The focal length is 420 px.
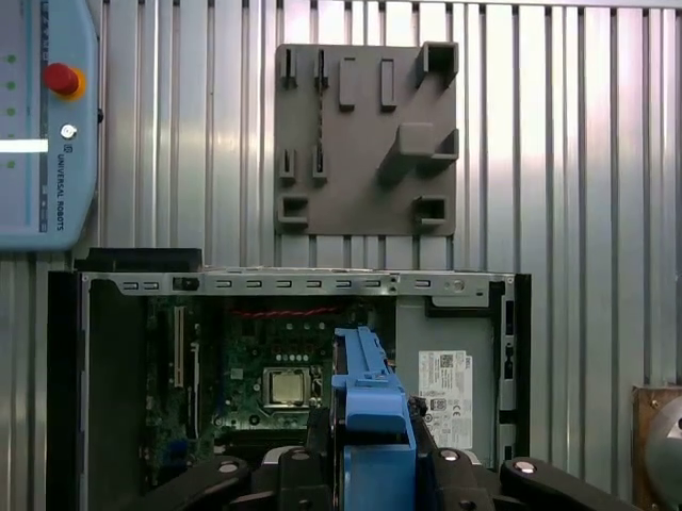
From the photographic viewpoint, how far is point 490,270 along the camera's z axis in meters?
0.490

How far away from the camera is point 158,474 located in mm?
449

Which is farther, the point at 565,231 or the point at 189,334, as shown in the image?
the point at 565,231

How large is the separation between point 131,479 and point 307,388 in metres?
0.196

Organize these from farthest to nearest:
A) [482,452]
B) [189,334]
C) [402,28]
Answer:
1. [402,28]
2. [189,334]
3. [482,452]

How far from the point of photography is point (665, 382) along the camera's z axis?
495 millimetres

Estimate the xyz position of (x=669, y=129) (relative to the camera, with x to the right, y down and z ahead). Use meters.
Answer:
(0.395, -0.158, 0.499)

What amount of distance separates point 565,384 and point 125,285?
1.568 feet

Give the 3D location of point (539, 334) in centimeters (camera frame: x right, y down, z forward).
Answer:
(23.4, 8.6, 49.2)

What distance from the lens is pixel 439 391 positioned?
1.082 feet

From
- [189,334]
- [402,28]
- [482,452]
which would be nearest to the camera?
[482,452]

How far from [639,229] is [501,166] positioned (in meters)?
0.182

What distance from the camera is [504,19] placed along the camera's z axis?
0.495m

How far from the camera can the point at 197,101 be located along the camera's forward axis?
479mm

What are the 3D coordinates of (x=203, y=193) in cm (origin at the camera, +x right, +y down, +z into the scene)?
(-15.4, -7.7, 47.7)

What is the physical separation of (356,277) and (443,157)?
0.204 metres

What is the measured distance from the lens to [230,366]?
464 millimetres

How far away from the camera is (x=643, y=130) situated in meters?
0.498

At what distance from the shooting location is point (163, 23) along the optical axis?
481 mm

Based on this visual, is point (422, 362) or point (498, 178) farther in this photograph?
point (498, 178)

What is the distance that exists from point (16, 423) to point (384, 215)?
1.571ft

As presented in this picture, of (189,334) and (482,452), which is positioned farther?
(189,334)

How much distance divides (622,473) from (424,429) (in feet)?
1.650
